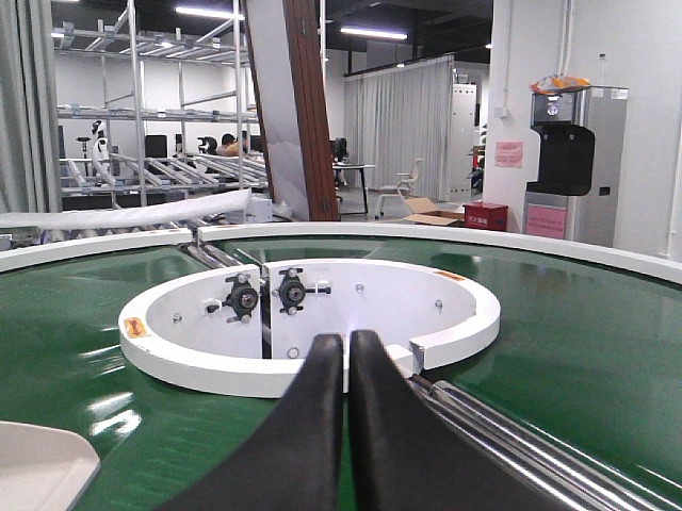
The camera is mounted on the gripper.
[INFO] distance camera to pixel column 580, row 445: 0.573 m.
[INFO] distance camera to pixel column 228, row 440: 0.566 m.
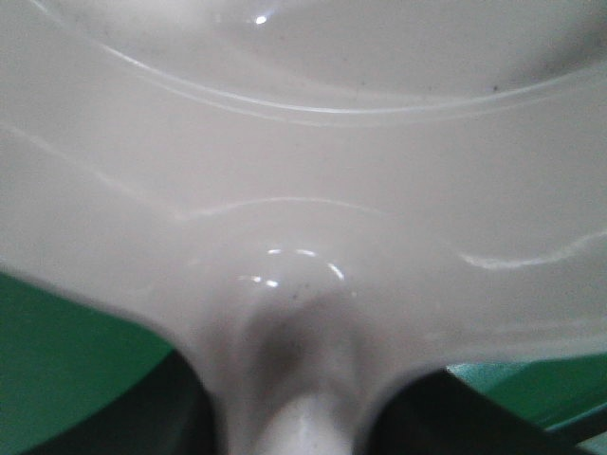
[INFO] distance camera to pixel column 409, row 277: 0.099 m.
[INFO] distance camera to pixel column 523, row 263: 0.095 m.
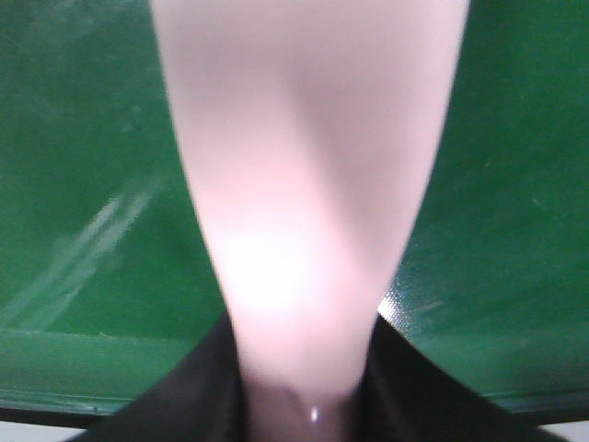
[INFO] distance camera to pixel column 97, row 158: 0.147 m.
[INFO] distance camera to pixel column 545, row 308: 0.173 m.
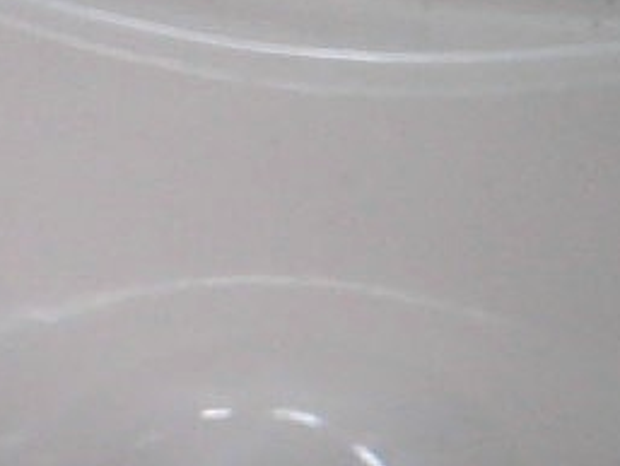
[INFO] distance camera to pixel column 343, row 182: 0.118 m.
[INFO] distance camera to pixel column 201, row 119: 0.117 m.
